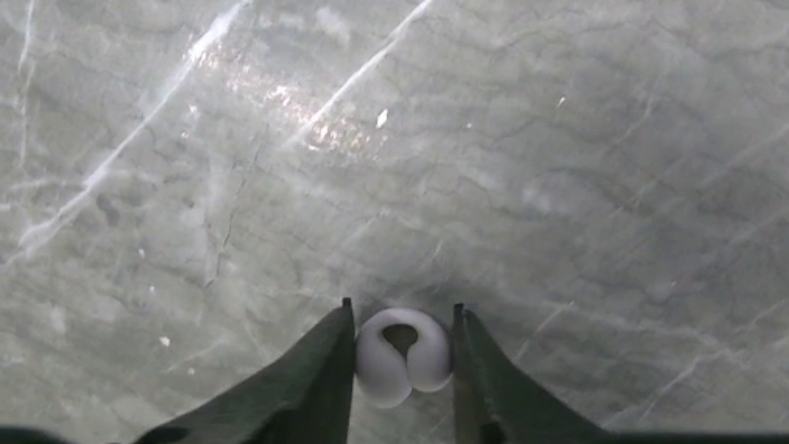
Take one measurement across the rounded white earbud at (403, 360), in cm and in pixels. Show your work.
Actual size ~ 2.3 cm
Opposite edges: (403, 309), (403, 401)
Size in the image = 401 - 309 = 92 px
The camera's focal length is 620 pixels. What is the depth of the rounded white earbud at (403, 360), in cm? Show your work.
Depth = focal length * actual size / size in the image = 620 * 2.3 / 92 = 15.5 cm
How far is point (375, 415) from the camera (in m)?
0.17
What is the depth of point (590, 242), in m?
0.14
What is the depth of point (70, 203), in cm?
16.3
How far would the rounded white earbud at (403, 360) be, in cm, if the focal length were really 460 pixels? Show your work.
Depth = focal length * actual size / size in the image = 460 * 2.3 / 92 = 11.5 cm
